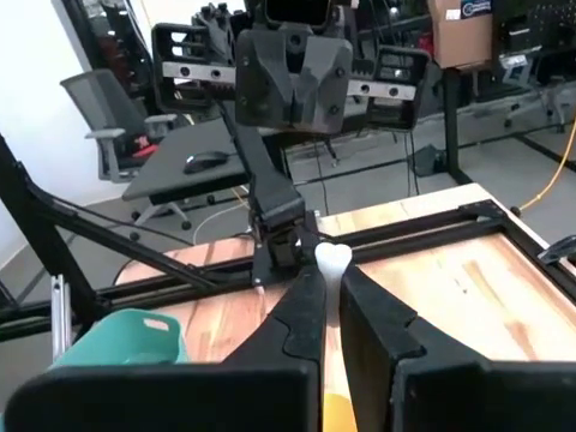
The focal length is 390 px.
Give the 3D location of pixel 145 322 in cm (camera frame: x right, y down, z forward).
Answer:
(-20.4, 15.3, 56.3)

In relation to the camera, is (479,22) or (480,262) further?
(479,22)

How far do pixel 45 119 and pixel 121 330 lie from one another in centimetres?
315.5

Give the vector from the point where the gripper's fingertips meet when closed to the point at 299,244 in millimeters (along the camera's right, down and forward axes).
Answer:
(6, 30, 564)

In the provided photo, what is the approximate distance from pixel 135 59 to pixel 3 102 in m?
1.059

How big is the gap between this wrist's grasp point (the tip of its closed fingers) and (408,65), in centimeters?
20.9

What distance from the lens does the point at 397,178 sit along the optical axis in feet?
9.121

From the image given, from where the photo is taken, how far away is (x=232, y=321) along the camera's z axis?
61.8cm

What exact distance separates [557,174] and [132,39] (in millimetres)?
3396

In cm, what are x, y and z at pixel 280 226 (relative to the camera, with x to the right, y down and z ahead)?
(-1.2, 1.6, 62.0)

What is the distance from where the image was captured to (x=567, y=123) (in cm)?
290.3

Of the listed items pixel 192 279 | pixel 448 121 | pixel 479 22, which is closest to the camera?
pixel 192 279

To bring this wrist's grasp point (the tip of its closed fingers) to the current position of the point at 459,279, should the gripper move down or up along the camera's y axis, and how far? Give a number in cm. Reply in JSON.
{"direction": "down", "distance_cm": 7.7}

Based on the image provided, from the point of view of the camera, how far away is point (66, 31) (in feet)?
10.380

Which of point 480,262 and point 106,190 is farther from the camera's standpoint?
point 106,190

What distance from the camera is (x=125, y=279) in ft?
2.558

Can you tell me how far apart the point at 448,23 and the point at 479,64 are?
11.11 inches

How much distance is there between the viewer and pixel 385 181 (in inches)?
108.92

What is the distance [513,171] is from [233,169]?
223.3 centimetres

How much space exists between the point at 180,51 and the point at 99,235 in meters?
0.455

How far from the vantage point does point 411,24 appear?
323.4 centimetres

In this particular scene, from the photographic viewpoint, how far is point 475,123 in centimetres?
338.7

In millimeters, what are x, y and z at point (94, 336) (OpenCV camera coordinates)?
(-267, 167, 541)

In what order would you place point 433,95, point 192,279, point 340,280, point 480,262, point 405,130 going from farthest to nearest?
1. point 433,95
2. point 192,279
3. point 480,262
4. point 405,130
5. point 340,280

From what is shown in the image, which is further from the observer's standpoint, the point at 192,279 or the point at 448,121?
the point at 448,121

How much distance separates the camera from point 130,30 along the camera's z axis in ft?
10.843

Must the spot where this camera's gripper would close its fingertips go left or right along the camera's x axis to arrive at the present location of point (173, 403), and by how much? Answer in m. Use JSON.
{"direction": "left", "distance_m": 0.024}
